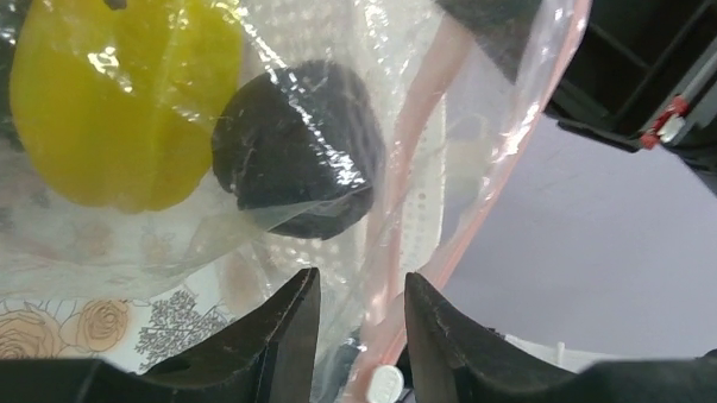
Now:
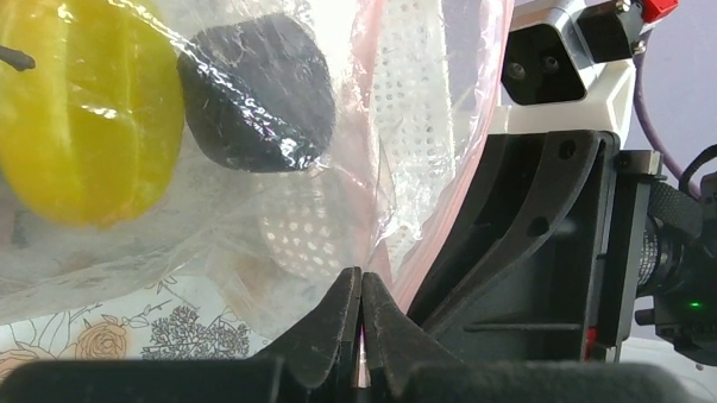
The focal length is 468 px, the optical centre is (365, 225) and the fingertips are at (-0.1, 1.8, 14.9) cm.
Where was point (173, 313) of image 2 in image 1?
[173, 296]
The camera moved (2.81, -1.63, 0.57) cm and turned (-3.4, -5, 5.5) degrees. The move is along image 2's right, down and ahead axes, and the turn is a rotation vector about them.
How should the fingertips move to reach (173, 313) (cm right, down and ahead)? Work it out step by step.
Match in image 1: (173, 296)
Lens distortion: small
Corrected for the turn = (173, 296) rotated by (3.4, 5, -5.5) degrees = (226, 282)
Disparity in x = 226 - 173 = 53 px
Pixels from centre = 226 - 365 = -139 px
Depth = (focal length * move right - pixels from centre * move ahead) / disparity = (468 * 2.81 - (-139) * 0.57) / 53 = (1315.08 - (-79.23)) / 53 = 1394.31 / 53 = 26.3 cm
Right of the camera = (x - centre x) * depth / focal length = (173 - 365) * 26.3 / 468 = -10.8 cm
Down from the camera = (y - centre y) * depth / focal length = (313 - 225) * 26.3 / 468 = 4.9 cm
From the fingertips = (right, down, depth) - fingertips = (-10.8, 4.9, 26.3) - (-0.1, 1.8, 14.9) = (-10.7, 3.1, 11.4) cm
Between the fingers? no
